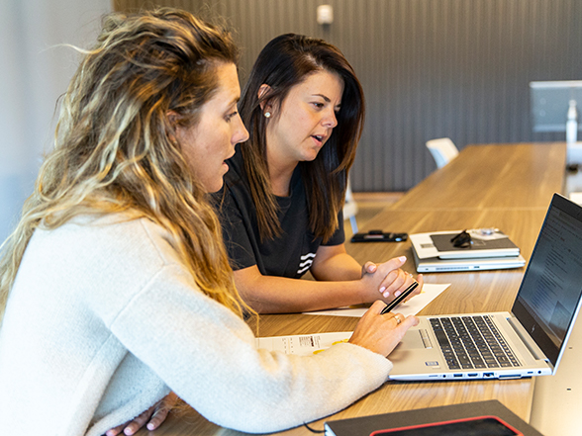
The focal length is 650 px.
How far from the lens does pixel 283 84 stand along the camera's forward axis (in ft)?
5.41

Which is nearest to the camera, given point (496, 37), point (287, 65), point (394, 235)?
point (287, 65)

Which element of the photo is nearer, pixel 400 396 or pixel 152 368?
pixel 152 368

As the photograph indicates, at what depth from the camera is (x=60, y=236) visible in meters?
0.86

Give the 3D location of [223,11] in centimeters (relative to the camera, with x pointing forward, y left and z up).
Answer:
(747, 78, 238)

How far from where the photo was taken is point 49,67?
3.01 metres

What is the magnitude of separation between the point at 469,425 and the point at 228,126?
1.82 feet

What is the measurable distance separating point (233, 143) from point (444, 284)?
85cm

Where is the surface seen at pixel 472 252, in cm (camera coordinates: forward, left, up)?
(183, -51, -10)

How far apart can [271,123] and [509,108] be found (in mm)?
6229

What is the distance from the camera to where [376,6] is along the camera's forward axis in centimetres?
735

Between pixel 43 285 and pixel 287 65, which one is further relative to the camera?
pixel 287 65

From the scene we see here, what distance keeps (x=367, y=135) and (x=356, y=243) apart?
562cm

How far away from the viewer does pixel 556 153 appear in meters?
4.57

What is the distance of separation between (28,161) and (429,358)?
7.70 ft

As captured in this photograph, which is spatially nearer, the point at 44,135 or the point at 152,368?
the point at 152,368

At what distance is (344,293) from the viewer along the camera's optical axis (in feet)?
5.02

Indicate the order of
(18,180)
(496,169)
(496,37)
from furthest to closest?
(496,37), (496,169), (18,180)

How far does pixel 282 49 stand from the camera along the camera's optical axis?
5.41ft

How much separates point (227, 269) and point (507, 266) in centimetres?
102

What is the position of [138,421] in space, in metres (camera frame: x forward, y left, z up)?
(0.99, 0.23, -0.31)

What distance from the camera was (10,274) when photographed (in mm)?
1007

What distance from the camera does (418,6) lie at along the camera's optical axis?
726 cm
